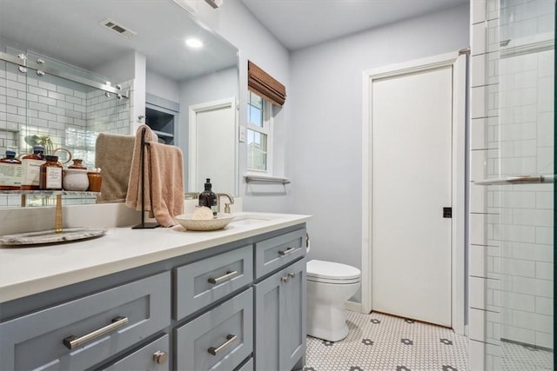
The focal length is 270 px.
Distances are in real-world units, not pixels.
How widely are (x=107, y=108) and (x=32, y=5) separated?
0.40 m

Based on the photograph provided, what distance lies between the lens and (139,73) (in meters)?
1.32

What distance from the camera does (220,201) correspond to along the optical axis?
185 centimetres

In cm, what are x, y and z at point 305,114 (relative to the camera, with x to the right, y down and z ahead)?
(26, -69, 264)

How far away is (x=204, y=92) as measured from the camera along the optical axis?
168 centimetres

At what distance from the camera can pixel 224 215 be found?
4.14 ft

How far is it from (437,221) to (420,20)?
1.59 metres

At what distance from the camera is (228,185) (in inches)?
75.2

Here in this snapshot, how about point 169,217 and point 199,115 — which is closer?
point 169,217

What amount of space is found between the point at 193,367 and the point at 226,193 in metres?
1.14

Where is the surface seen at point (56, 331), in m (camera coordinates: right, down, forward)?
(-0.46, 0.30, 0.56)

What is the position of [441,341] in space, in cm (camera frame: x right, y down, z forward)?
(113, 108, 190)

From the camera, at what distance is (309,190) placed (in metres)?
2.61

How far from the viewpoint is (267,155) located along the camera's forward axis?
2.62m

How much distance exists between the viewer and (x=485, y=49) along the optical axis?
1.34m

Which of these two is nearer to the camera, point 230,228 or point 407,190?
point 230,228

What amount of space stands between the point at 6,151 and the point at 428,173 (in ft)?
7.90

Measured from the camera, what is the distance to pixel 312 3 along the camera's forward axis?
6.65 ft

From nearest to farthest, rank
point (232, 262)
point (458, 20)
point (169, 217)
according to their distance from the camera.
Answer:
point (232, 262) < point (169, 217) < point (458, 20)

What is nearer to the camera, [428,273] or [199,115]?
[199,115]

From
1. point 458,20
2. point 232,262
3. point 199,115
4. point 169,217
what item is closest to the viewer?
point 232,262

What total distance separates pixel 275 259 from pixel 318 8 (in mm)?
1892

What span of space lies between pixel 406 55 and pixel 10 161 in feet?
8.24
